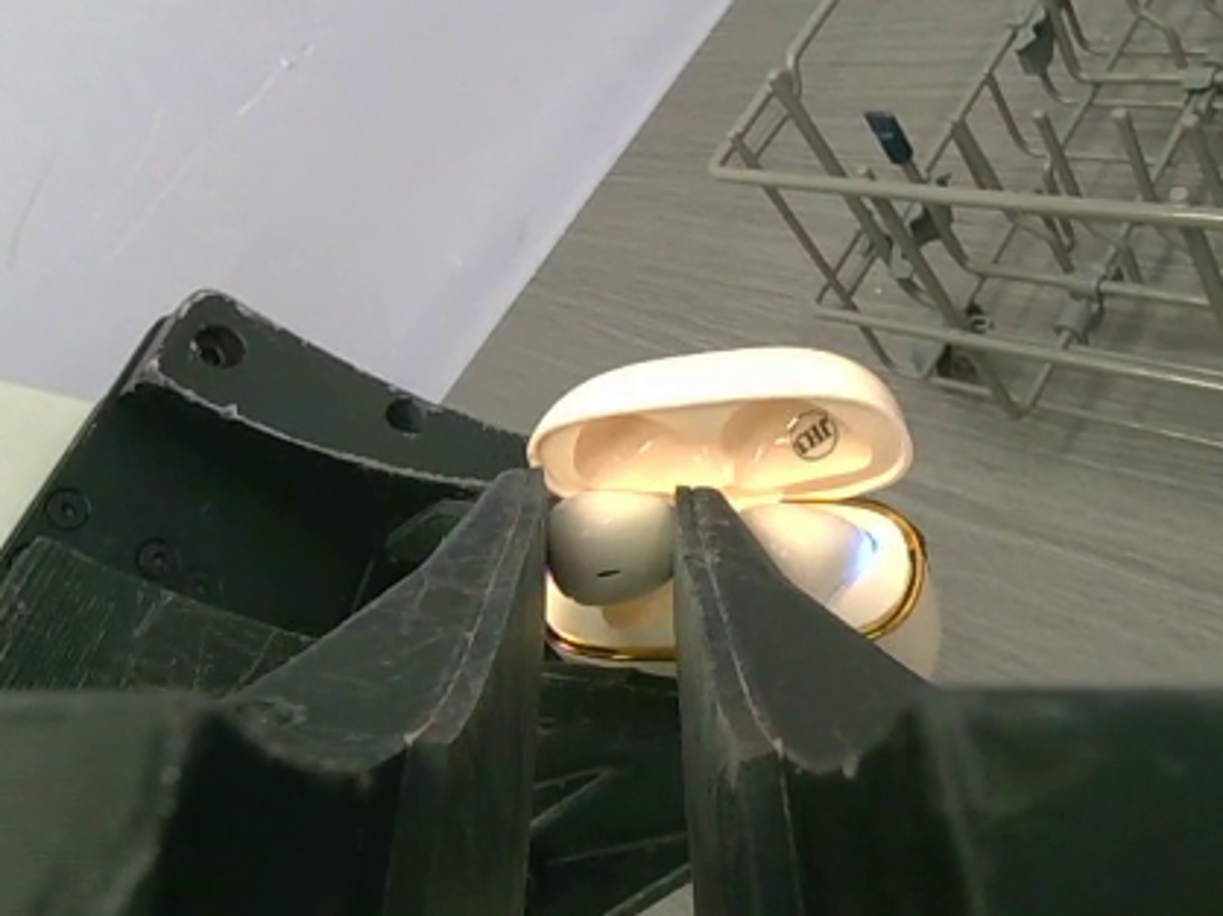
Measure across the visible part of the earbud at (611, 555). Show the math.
True size ≈ 1.4 cm
Edges: (611, 493), (611, 604)
Size in the image = 604 - 493 = 111 px
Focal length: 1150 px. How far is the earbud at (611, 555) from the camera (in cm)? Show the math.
Depth = focal length × true size / size in the image = 1150 × 1.4 / 111 = 14.5 cm
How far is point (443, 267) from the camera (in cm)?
72.5
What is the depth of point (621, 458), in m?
0.154
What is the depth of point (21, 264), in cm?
57.5
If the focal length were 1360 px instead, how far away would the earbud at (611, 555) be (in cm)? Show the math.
Depth = focal length × true size / size in the image = 1360 × 1.4 / 111 = 17.2 cm
